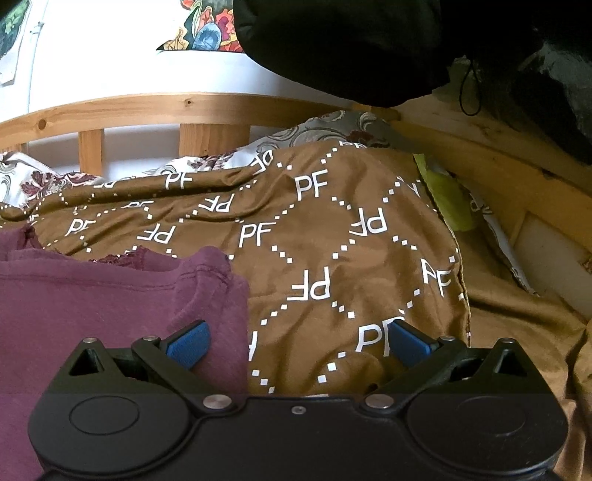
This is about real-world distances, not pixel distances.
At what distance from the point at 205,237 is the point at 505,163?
363 millimetres

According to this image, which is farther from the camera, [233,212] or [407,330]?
[233,212]

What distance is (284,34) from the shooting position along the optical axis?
190 mm

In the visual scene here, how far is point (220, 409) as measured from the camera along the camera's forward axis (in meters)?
0.05

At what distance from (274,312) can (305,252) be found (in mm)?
56

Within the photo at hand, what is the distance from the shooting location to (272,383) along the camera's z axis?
0.15m

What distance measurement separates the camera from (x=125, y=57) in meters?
0.33

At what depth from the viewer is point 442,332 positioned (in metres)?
0.14

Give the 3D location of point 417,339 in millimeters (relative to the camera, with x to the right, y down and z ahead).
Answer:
(48, 34, 101)

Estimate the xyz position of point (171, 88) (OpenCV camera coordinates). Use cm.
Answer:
(-23.5, -30.4, 40.0)

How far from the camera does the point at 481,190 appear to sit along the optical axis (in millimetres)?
302

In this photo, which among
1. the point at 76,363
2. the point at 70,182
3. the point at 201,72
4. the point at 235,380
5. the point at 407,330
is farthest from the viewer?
the point at 201,72

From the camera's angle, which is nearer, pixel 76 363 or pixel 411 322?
pixel 76 363

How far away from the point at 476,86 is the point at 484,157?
0.10 m

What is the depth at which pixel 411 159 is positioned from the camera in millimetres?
274

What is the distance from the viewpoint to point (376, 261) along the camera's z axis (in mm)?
205

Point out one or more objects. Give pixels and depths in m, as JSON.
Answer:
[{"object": "yellow-green cloth", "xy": [448, 200], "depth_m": 0.270}, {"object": "garment", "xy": [111, 307], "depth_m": 0.176}]

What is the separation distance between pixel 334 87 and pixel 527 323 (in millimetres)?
289
